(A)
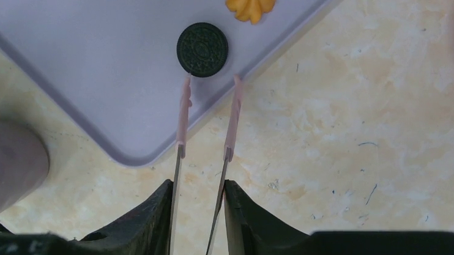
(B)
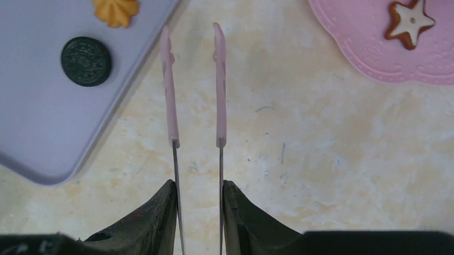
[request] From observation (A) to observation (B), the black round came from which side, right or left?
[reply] right
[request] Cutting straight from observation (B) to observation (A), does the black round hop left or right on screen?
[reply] right
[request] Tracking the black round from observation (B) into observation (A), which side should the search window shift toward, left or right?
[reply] right
